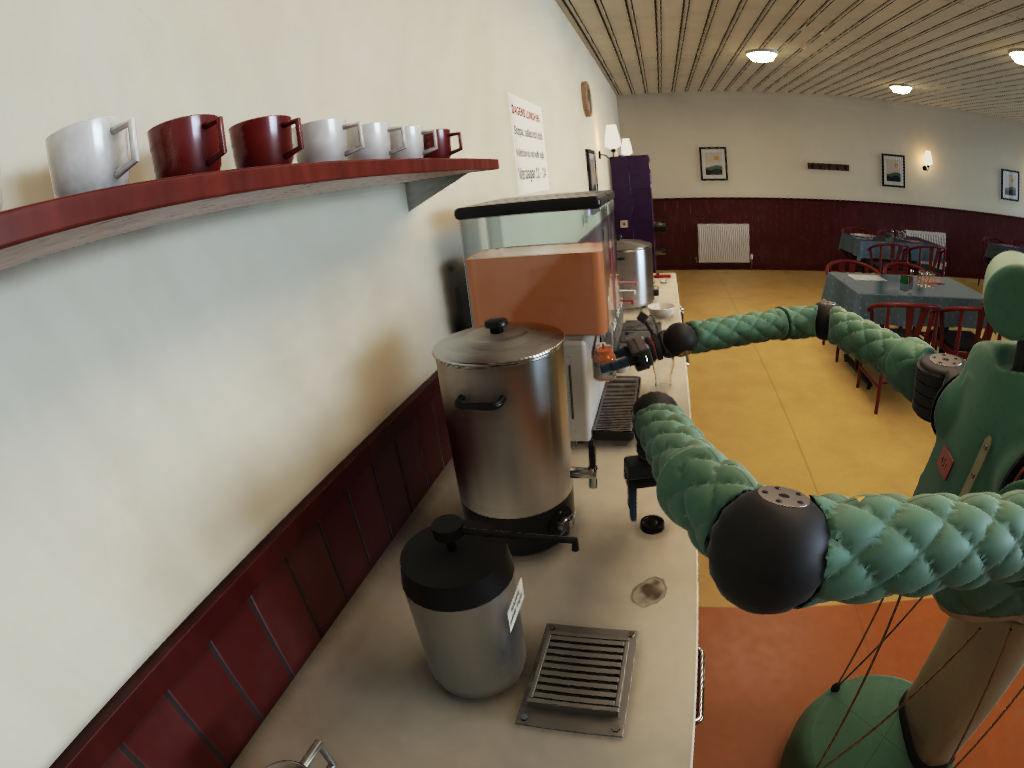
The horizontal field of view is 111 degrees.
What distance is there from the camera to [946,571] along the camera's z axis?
1.219 ft

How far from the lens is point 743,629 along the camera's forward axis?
170.2 cm

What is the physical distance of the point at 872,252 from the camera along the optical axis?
17.535 feet

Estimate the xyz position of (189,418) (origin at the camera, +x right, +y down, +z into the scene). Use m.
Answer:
(-0.402, 0.043, 0.576)

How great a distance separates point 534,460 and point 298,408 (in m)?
0.402

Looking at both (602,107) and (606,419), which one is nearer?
(606,419)

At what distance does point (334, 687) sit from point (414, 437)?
59.0cm

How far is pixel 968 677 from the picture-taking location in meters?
0.736

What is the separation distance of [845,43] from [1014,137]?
5751 millimetres

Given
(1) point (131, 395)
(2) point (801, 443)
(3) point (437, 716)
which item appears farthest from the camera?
(2) point (801, 443)

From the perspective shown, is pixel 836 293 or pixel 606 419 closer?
pixel 606 419

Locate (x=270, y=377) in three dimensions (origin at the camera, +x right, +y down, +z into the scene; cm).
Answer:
(-35.6, -1.0, 72.7)

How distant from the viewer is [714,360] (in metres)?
4.227

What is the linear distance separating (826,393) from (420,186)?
11.242ft

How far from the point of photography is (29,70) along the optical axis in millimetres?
303

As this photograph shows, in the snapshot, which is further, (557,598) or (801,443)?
(801,443)

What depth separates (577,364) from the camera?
4.145ft

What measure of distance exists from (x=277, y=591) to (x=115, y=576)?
11.64 inches

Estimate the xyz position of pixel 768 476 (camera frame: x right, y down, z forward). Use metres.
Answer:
(1.379, 0.497, 2.594)

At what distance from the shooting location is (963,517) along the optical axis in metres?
0.381

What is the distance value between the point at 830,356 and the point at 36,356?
16.002 feet

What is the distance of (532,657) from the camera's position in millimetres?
744

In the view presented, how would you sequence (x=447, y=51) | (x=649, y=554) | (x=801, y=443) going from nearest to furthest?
(x=649, y=554) → (x=447, y=51) → (x=801, y=443)
